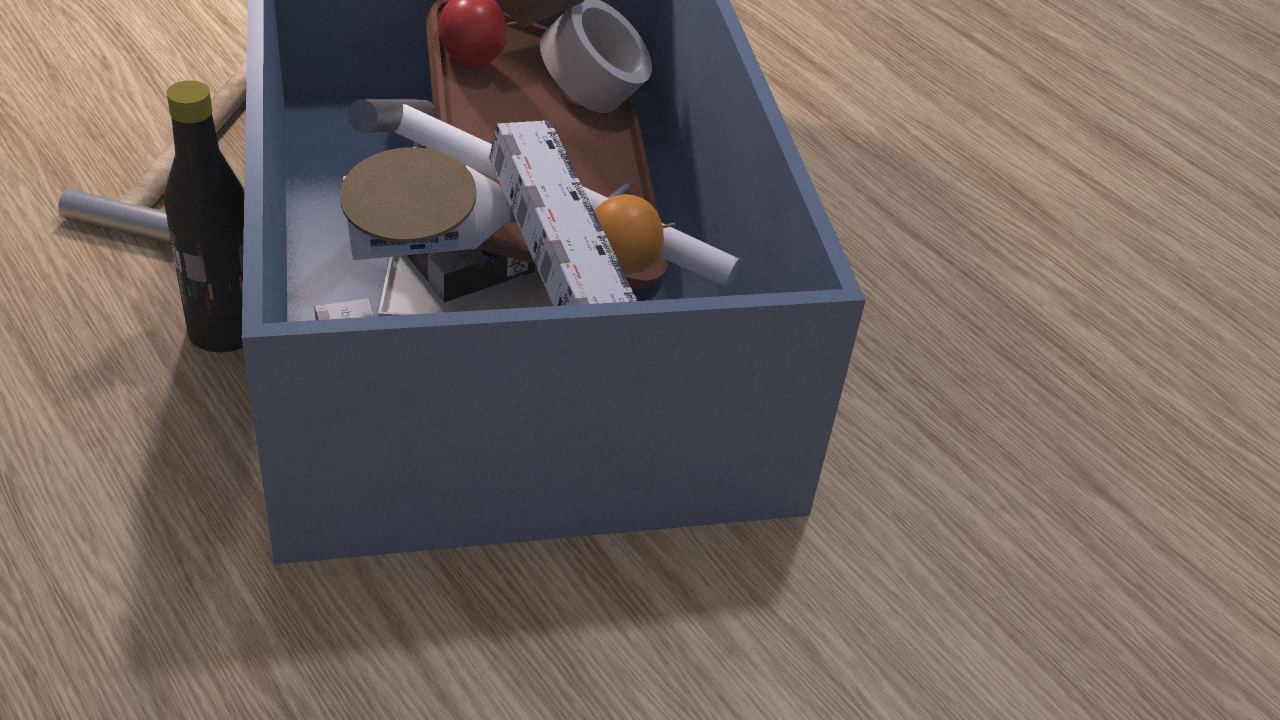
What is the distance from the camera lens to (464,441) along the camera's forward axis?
95.9cm

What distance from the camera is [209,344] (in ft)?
3.790

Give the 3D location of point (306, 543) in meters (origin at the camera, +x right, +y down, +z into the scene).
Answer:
(-0.236, 0.130, 1.001)

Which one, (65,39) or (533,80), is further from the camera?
(65,39)

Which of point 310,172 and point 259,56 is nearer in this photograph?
point 259,56

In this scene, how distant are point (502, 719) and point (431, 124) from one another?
0.496 m

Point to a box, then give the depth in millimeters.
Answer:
[556,216], 1055 millimeters

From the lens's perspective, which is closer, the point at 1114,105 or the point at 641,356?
the point at 641,356

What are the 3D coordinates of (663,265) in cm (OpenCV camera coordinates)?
(2.1, -8.4, 125.6)

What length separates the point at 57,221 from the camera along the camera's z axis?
1.263m

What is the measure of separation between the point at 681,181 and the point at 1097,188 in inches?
16.94

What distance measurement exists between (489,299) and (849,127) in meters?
0.474

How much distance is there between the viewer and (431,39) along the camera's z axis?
1.294 meters

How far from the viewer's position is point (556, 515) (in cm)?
103.1

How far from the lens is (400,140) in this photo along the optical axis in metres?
1.392

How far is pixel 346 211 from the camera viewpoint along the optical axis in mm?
1063

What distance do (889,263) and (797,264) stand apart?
31.0cm

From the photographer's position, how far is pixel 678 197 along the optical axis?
1364mm
